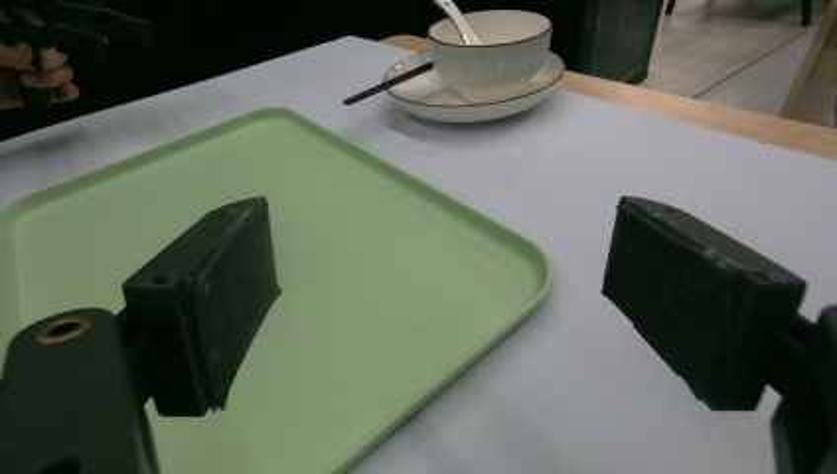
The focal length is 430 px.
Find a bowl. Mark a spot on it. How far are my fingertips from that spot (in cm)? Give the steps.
Where the fingertips would meet: at (451, 261), depth ≈ 11.2 cm
Bowl: at (486, 70), depth ≈ 37.1 cm
Ahead = object depth - fingertip depth = 37.1 - 11.2 = 25.9 cm
Right of the fingertips ≈ 5.1 cm
Down from the fingertips ≈ -15.1 cm
Total distance = sqrt(ahead^2 + right^2 + down^2) = sqrt(25.9^2 + 5.1^2 + (-15.1)^2) = 30.4 cm
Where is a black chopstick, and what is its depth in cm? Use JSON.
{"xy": [425, 66], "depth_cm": 43.8}
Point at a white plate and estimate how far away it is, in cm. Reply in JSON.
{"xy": [443, 107], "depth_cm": 37.4}
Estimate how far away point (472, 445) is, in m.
0.177
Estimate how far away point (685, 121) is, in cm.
37.7
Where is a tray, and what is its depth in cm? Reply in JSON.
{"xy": [411, 281], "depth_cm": 25.2}
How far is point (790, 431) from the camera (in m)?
0.062
